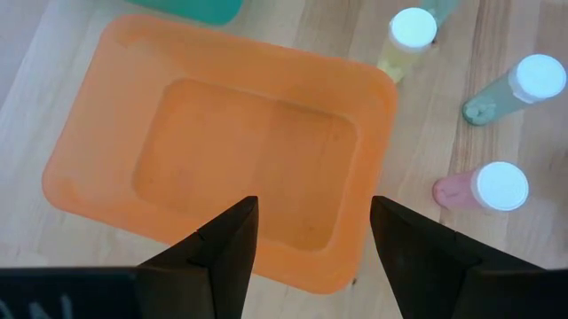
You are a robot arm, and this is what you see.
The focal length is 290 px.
Relative to where the jaws point in the wrist view, the orange bin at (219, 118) is 9 millimetres up.
From the hand's current position, the pink bottle is to the right.
The remaining forward travel before the fingers are even with the pink bottle is 43 millimetres.
